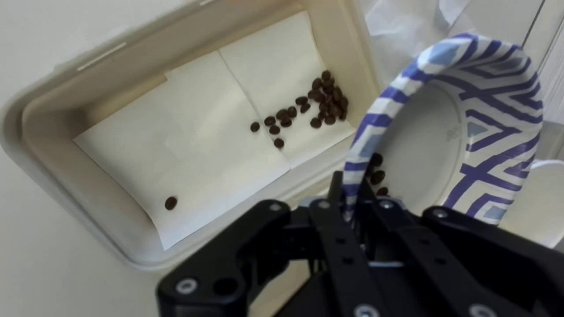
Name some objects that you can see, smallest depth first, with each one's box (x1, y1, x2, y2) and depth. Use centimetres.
- beige plastic bin: [1, 0, 379, 269], 21.0 cm
- white paper sheet: [219, 12, 355, 168], 26.1 cm
- white paper sheet: [74, 52, 289, 249], 26.4 cm
- brown coffee bean: [276, 109, 289, 120], 27.4 cm
- brown coffee bean: [165, 196, 178, 210], 27.6 cm

